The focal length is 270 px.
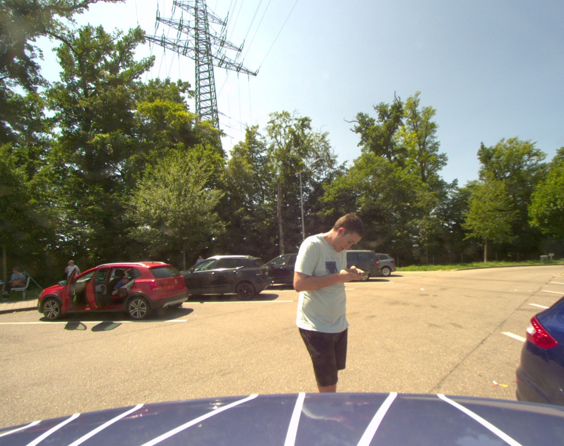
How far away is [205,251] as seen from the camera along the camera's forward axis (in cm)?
2224

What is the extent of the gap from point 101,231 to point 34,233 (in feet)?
29.5

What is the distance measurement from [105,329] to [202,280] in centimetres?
334

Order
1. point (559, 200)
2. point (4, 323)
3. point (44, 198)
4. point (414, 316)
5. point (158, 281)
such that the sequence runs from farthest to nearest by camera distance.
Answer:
point (559, 200)
point (44, 198)
point (4, 323)
point (158, 281)
point (414, 316)

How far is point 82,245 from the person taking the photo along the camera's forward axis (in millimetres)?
20038

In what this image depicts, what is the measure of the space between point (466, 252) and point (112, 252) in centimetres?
3750

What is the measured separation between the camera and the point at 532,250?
3497 cm

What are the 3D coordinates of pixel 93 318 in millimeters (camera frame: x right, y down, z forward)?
(-5494, 2822, 8099)

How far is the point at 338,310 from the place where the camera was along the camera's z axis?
6.56 ft

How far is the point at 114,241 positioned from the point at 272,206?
46.7 feet

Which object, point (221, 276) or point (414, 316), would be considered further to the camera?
point (221, 276)

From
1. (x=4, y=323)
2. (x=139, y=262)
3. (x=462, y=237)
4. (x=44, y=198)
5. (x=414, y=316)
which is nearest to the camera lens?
(x=414, y=316)

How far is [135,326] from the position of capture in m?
6.80

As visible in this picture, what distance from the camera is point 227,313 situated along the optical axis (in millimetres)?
8006

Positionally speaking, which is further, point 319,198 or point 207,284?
point 319,198

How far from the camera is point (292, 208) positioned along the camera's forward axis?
99.4ft

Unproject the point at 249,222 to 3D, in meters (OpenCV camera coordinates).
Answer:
(-2.71, 0.07, 23.98)

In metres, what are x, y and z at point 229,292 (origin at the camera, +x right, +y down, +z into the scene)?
(-1.80, 2.43, 9.41)

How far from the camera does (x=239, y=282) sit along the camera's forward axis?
9417 millimetres

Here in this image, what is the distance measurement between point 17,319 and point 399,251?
29.4 meters

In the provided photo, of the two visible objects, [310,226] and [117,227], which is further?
[310,226]

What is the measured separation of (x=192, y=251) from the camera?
22312 mm

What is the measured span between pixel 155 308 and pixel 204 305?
2.64 metres
